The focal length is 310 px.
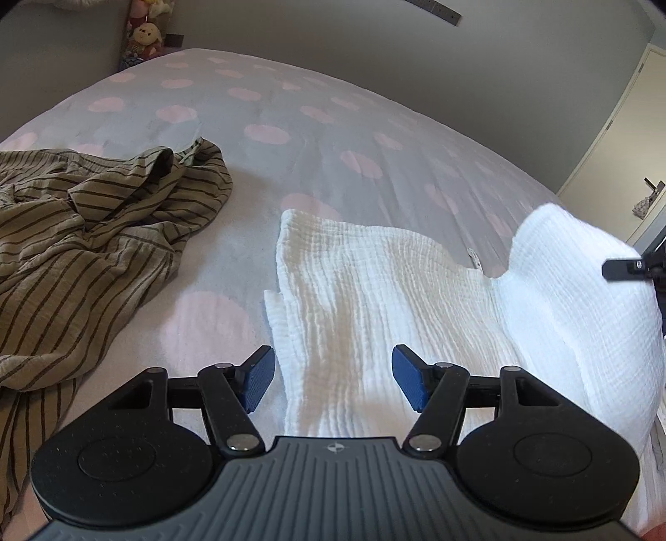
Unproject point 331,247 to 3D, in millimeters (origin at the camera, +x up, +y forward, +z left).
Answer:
(31, 304, 4)

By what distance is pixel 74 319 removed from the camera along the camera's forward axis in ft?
0.471

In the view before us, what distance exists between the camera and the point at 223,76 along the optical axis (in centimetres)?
57.3

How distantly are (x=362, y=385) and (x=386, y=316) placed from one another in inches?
2.91

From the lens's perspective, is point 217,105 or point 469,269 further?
point 217,105

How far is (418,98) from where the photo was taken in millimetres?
1605

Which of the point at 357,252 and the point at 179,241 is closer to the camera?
the point at 179,241

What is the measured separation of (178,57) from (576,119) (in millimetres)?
2469

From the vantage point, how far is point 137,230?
8.23 inches

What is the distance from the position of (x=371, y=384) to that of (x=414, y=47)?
1.874 meters

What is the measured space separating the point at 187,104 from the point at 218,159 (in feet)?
0.734

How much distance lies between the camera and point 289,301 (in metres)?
0.231

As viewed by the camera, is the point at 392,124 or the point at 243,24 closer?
the point at 392,124

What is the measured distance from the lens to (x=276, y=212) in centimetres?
31.1

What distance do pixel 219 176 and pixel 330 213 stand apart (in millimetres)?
129

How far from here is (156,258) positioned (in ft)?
0.689

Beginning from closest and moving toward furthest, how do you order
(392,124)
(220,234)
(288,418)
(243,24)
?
(288,418)
(220,234)
(392,124)
(243,24)

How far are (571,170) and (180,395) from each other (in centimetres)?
281.3

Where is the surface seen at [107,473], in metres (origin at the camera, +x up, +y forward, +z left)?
(-0.040, 0.041, 0.047)

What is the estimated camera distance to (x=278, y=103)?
0.531 meters

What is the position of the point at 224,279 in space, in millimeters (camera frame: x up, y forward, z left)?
(0, 238, 89)

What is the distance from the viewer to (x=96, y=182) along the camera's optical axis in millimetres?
188

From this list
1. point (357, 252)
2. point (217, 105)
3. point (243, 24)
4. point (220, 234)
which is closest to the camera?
point (220, 234)
